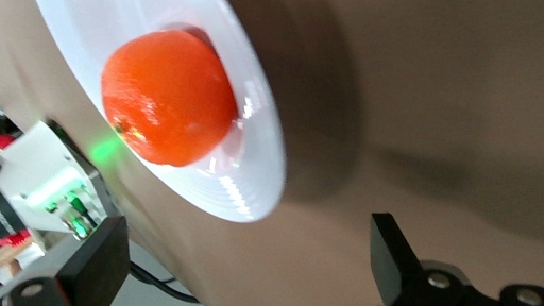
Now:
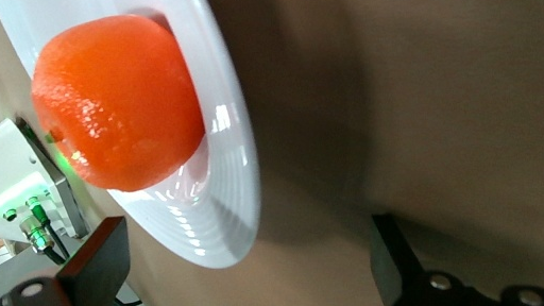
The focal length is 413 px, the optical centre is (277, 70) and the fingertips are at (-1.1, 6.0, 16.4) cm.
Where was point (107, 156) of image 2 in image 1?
[166, 139]
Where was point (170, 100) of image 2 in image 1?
[210, 94]
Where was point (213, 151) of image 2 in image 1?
[246, 129]
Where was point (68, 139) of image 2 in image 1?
[136, 128]
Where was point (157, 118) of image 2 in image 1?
[201, 108]
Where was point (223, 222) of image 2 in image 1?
[255, 184]
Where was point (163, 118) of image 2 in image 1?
[205, 108]
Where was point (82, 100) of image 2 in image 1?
[146, 98]
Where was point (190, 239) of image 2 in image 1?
[227, 202]
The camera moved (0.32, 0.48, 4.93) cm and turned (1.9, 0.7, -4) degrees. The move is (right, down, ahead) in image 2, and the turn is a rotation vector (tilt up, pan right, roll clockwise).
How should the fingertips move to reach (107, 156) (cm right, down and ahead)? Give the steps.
In image 1: (166, 139)
Lens distortion: small
Corrected for the turn = (166, 139) rotated by (-1.9, -0.7, 4) degrees = (155, 145)
Disparity in x = 155 - 107 = 48 px
Pixels from centre = 155 - 277 = -122 px
Depth = (focal length · move right - pixels from centre · move ahead) / disparity = (413 · 0.32 - (-122) · 4.93) / 48 = (132.16 - (-601.46)) / 48 = 733.62 / 48 = 15.3 cm
Right of the camera = (x - centre x) · depth / focal length = (107 - 277) · 15.3 / 413 = -6.3 cm
Down from the camera = (y - centre y) · depth / focal length = (156 - 70) · 15.3 / 413 = 3.2 cm
From the fingertips = (right, down, depth) - fingertips = (-6.3, 3.2, 15.3) - (-1.1, 6.0, 16.4) = (-5.2, -2.8, -1.1) cm
Is that point where the fingertips would close? no
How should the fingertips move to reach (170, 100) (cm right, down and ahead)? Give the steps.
In image 1: (210, 94)
Lens distortion: small
Corrected for the turn = (210, 94) rotated by (-1.9, -0.7, 4) degrees = (203, 103)
Disparity in x = 203 - 170 = 33 px
Pixels from centre = 203 - 277 = -74 px
Depth = (focal length · move right - pixels from centre · move ahead) / disparity = (413 · 0.32 - (-74) · 4.93) / 33 = (132.16 - (-364.82)) / 33 = 496.98 / 33 = 15.1 cm
Right of the camera = (x - centre x) · depth / focal length = (170 - 277) · 15.1 / 413 = -3.9 cm
Down from the camera = (y - centre y) · depth / focal length = (100 - 70) · 15.1 / 413 = 1.1 cm
From the fingertips = (right, down, depth) - fingertips = (-3.9, 1.1, 15.1) - (-1.1, 6.0, 16.4) = (-2.8, -4.9, -1.3) cm
Is that point where the fingertips would close? no
